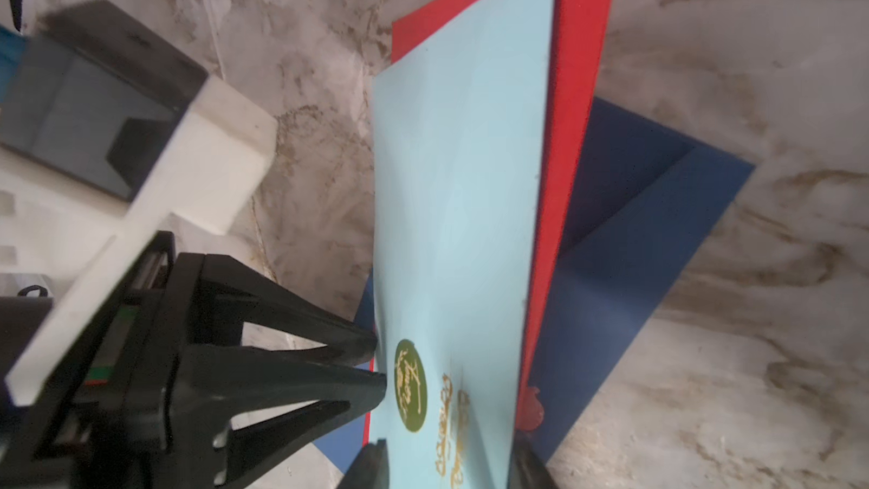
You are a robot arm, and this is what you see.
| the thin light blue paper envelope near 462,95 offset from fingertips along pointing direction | 0.032 m |
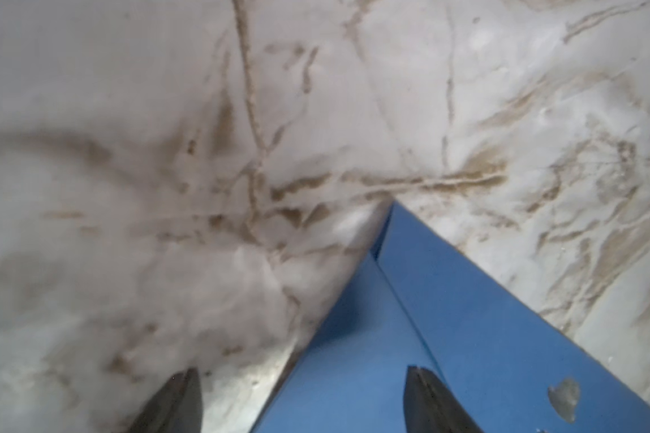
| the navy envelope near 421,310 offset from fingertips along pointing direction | 0.025 m |
